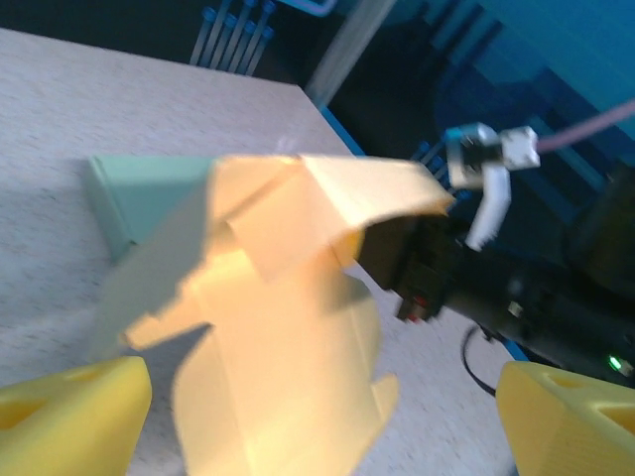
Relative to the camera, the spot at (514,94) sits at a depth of 58 cm.
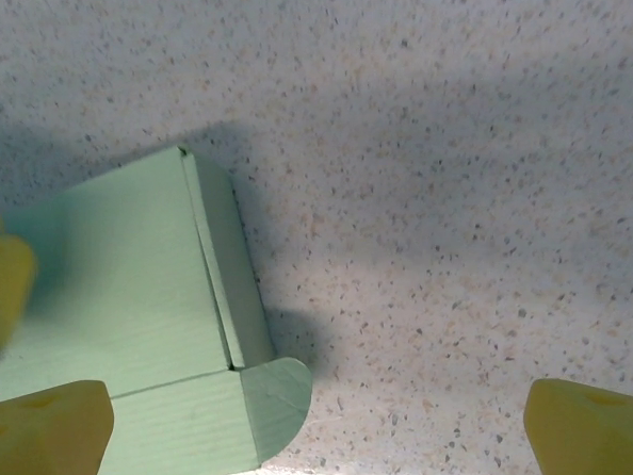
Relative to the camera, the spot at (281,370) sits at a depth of 18 cm.
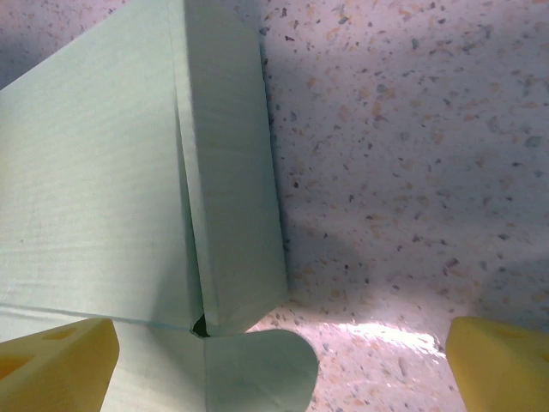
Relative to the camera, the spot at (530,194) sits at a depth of 9 cm.
